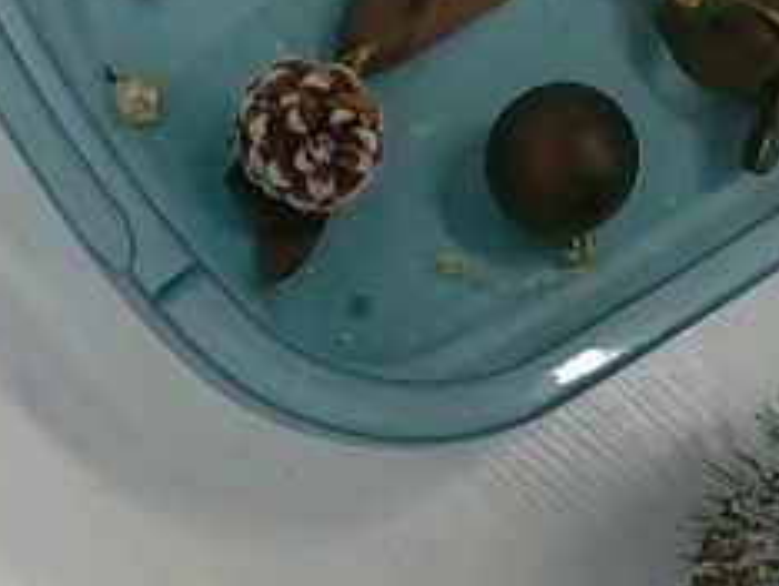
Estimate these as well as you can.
If I'm facing the camera, should I look to my right or left of the pinecone to find the dark brown ball at x=560, y=141?
A) left
B) right
-> A) left
After releasing the small gold ball at x=138, y=94, which way in the camera image should the wrist move to get to the pinecone, left or right?
A) right
B) left
-> A) right
If the picture were reflected across its vertical centre line, is the dark brown ball at x=560, y=141 then to the right or left of the small gold ball at x=138, y=94?
A) right
B) left
-> B) left
